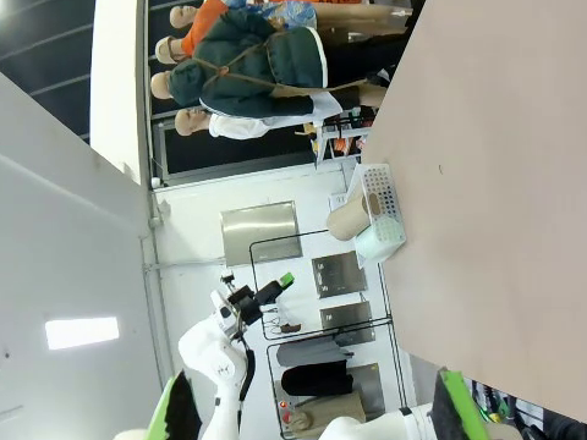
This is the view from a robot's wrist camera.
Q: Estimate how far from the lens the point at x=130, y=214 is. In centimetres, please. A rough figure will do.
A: ~363 centimetres
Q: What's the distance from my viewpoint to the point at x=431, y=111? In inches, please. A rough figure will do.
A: ~27 inches
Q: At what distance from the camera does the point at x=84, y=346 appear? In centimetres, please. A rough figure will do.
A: ~253 centimetres
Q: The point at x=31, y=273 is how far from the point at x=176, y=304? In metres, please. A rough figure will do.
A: ~2.09 metres
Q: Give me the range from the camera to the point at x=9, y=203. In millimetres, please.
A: ~1957 millimetres
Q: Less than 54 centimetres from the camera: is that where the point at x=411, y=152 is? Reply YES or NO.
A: NO
